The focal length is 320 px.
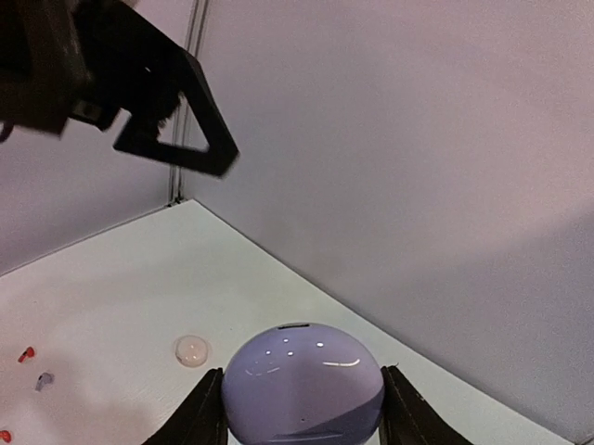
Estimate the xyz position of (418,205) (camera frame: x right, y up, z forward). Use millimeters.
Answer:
(186, 25, 470)

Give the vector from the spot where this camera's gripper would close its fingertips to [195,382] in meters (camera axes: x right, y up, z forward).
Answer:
(-0.150, -0.181, 0.309)

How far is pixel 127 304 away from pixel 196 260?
6.87 inches

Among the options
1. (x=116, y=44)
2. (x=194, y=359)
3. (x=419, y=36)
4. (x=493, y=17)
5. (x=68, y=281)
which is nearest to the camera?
(x=116, y=44)

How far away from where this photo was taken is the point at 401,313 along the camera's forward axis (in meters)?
0.553

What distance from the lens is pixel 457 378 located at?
1.659ft

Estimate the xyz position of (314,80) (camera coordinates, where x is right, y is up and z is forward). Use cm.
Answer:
(2.6, 23.7, 49.6)

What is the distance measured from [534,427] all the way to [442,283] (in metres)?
0.392

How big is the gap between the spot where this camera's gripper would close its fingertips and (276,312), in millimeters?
480

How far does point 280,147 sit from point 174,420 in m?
0.554

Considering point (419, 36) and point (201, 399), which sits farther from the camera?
point (419, 36)

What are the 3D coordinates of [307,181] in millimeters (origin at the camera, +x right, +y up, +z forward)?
(17, 73, 575)

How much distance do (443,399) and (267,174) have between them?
543mm

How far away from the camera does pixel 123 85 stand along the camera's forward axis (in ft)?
0.470

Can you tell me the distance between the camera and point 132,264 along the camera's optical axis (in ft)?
1.819

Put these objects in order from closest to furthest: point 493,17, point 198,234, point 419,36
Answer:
point 493,17 → point 419,36 → point 198,234

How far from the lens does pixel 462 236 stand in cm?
44.4

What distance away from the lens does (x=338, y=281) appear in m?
0.612

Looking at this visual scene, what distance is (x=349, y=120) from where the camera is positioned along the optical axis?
488 mm

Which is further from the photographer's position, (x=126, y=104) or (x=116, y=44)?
(x=126, y=104)

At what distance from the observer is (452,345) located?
510mm

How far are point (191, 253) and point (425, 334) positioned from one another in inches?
19.30

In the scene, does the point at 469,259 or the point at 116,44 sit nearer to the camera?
the point at 116,44

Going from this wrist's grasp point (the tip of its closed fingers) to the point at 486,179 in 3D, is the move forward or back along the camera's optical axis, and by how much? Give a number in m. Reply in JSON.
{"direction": "forward", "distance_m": 0.302}

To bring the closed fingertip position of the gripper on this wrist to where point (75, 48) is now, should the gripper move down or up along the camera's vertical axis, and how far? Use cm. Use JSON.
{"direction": "up", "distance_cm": 9.2}

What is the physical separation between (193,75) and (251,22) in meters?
0.490

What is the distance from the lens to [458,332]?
495mm
